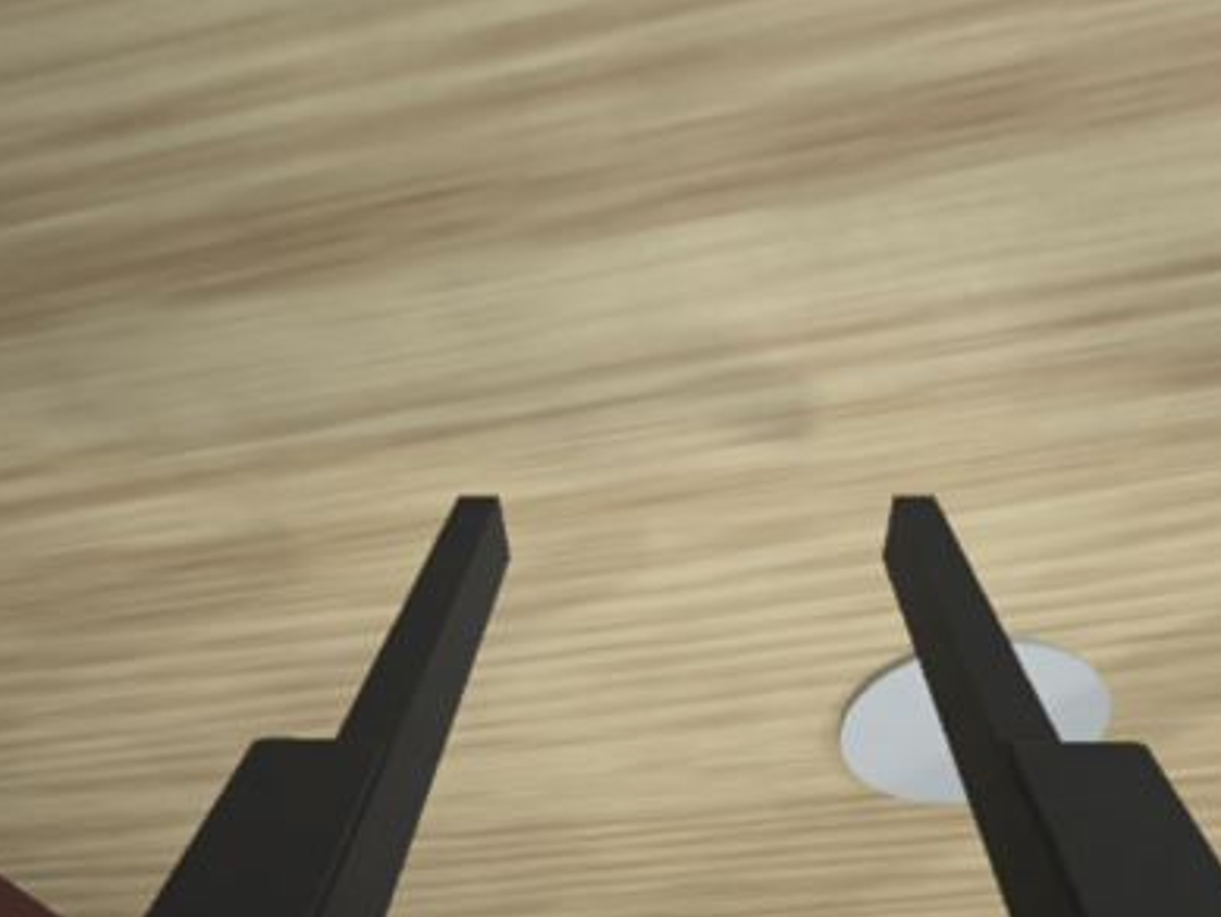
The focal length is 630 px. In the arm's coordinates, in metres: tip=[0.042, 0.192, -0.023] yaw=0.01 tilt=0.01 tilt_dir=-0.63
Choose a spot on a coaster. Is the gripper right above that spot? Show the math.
Coaster: at (908, 733)
Where the gripper would land: (694, 435)
Gap right in the picture ≈ 0.084 m
Gap up in the picture ≈ -0.138 m
Picture right, in the arm's axes = (cos(yaw), sin(yaw)) = (cos(0.01), sin(0.01)) = (1.000, 0.010)
Picture up, in the arm's axes = (-sin(yaw), cos(yaw)) = (-0.010, 1.000)
Move = gap right × picture right + gap up × picture up = 0.084 × (1.000, 0.010) + (-0.138) × (-0.010, 1.000) = (0.085, -0.137) m
New position = tip + move = (0.042, 0.192) + (0.085, -0.137) = (0.127, 0.055) m
Length of the move = √(0.085² + (-0.137)²) = 0.161 m
Lined up (within 0.02 m)? 0.161 ≥ 0.02, so no
